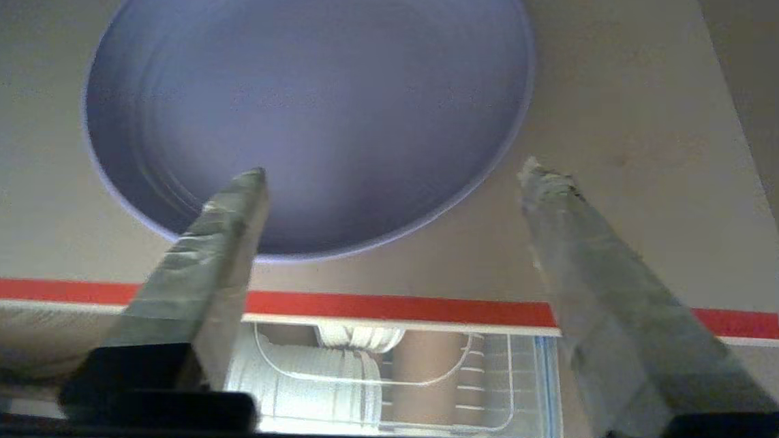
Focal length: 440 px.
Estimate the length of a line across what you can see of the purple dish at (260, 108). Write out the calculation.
Real size ≈ 19.2 cm
Edge pixels: (83, 108), (526, 108)
Apparent size = 526 − 83 = 443 px
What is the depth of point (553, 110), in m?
0.203
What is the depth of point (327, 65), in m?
0.227
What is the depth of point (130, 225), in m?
0.197
